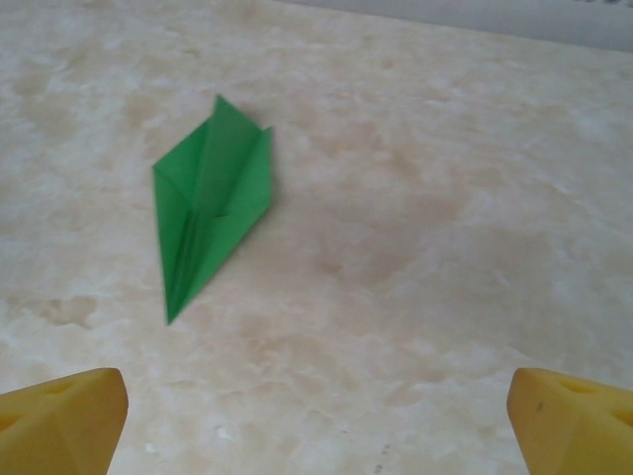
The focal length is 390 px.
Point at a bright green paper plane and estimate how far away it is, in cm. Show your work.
Location: (212, 182)
Opposite edges: (153, 172), (238, 241)
Size in pixels = sqrt((238 - 153)**2 + (241 - 172)**2) = 109 px
Physical size ~ 9.6 cm
Depth = focal length * physical size / size in pixels = 390 * 9.6 / 109 = 34.3 cm
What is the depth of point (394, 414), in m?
0.288
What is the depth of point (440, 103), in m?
0.420
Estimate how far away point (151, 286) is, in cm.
32.8
